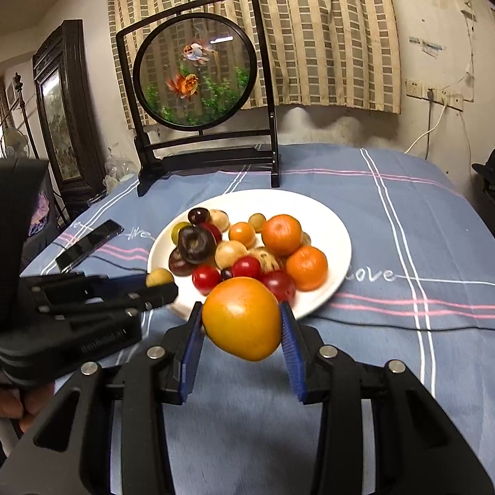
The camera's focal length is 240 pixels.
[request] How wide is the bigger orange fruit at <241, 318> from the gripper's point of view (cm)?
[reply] Looks like 4.2 cm.
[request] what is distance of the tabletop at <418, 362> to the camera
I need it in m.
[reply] Depth: 0.156 m.
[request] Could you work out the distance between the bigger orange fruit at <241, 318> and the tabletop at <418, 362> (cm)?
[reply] Approximately 19.3 cm.
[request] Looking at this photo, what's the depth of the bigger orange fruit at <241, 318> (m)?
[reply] The bigger orange fruit at <241, 318> sits about 0.098 m away.
